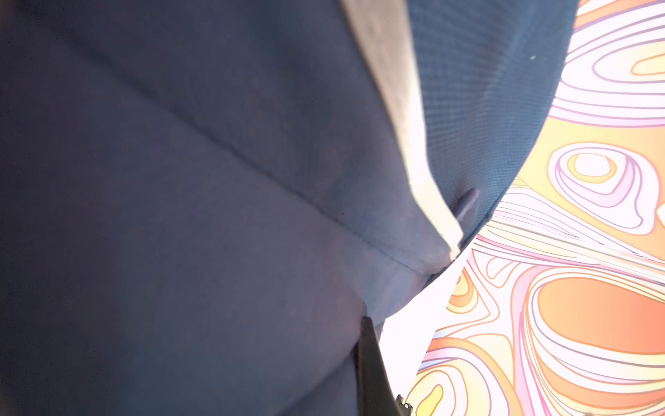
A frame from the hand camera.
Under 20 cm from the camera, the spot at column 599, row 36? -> No.
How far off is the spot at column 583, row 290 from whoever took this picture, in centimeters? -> 58.3
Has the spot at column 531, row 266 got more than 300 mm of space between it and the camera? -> Yes.
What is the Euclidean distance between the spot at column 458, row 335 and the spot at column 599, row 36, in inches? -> 25.5
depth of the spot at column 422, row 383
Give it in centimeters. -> 62.3
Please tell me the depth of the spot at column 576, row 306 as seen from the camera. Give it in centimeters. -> 57.1
